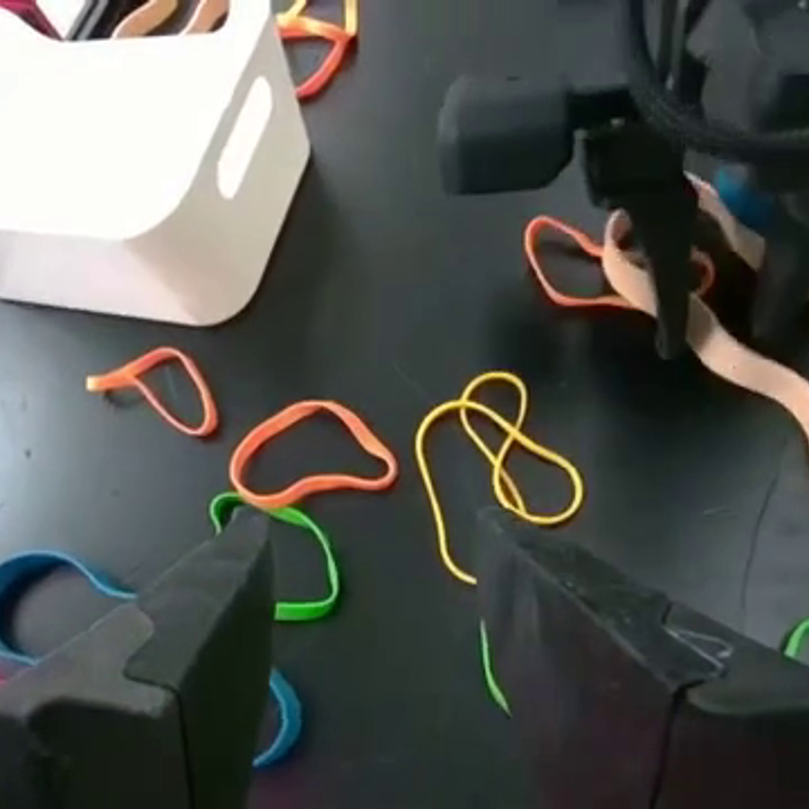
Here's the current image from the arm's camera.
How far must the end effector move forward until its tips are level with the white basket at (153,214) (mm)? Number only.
187
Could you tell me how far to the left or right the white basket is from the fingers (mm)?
left by 71
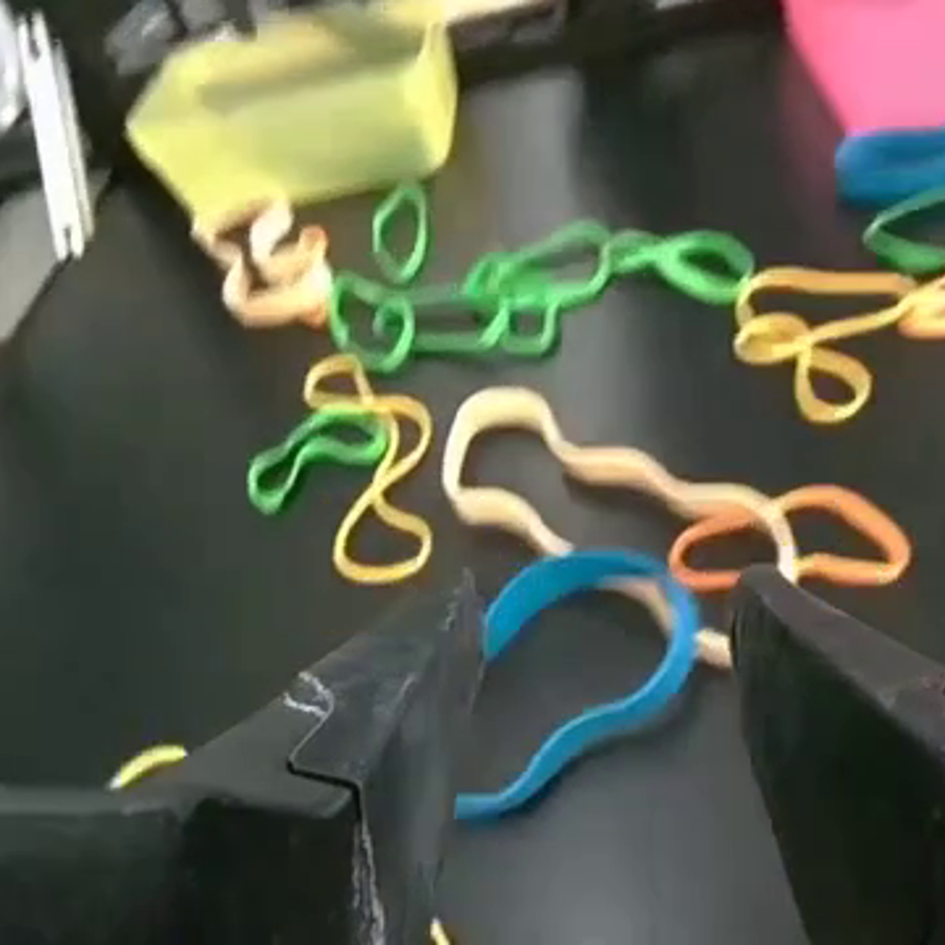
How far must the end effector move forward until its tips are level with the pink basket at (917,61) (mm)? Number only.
333
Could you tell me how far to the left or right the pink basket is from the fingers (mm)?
right by 163
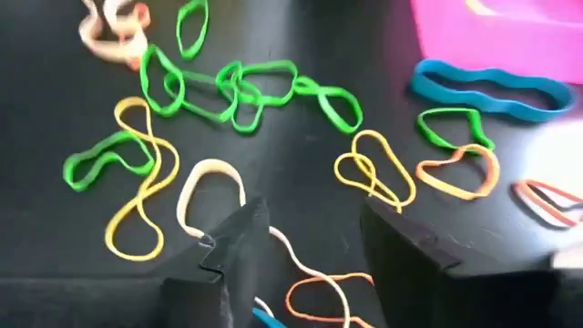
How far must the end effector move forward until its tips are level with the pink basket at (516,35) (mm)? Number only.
189
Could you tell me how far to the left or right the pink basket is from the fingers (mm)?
right by 192
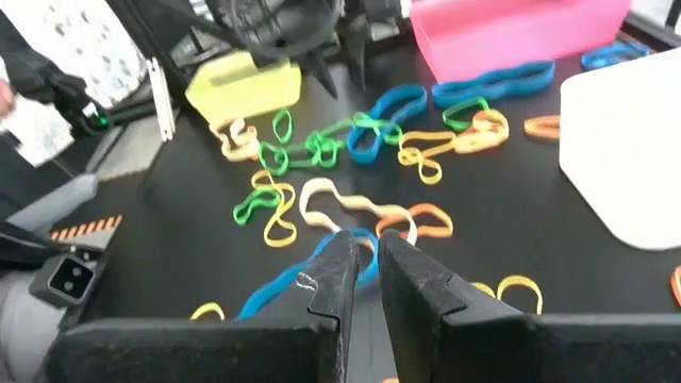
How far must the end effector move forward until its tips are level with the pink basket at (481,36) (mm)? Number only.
382
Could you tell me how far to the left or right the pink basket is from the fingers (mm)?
right by 170
